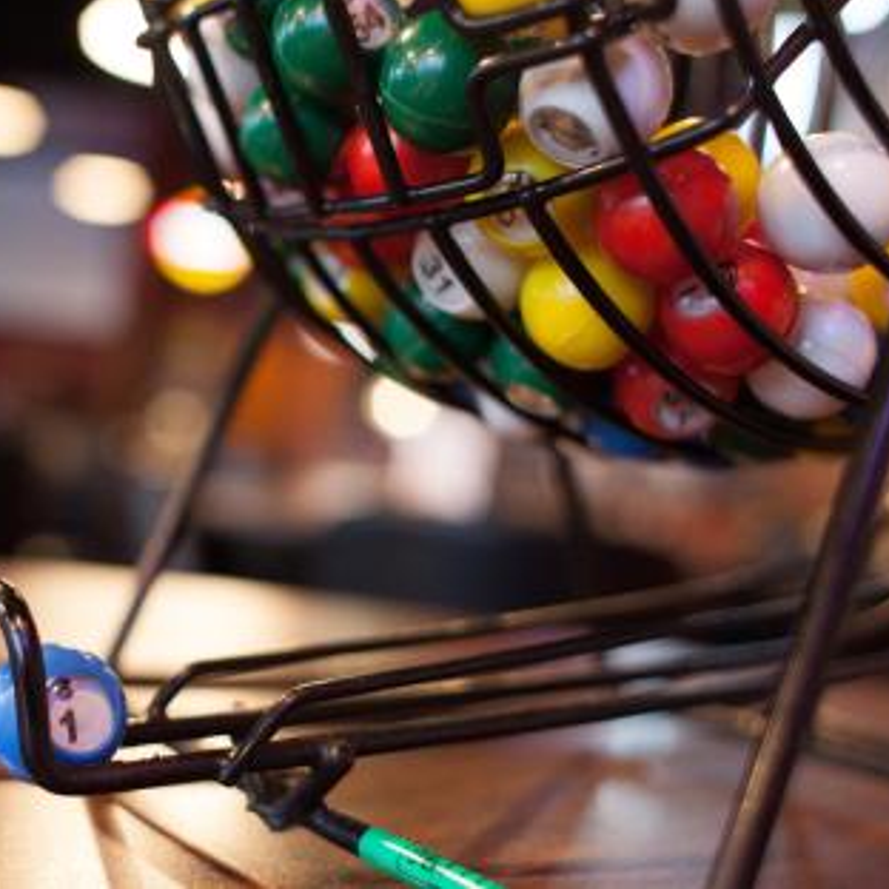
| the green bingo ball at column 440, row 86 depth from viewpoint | 11.2 in |
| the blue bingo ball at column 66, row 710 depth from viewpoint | 11.0 in |
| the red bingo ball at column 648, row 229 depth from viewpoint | 11.1 in |
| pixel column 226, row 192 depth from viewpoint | 12.9 in |
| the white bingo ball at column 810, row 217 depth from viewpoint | 11.2 in |
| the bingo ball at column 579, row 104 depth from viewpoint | 10.7 in |
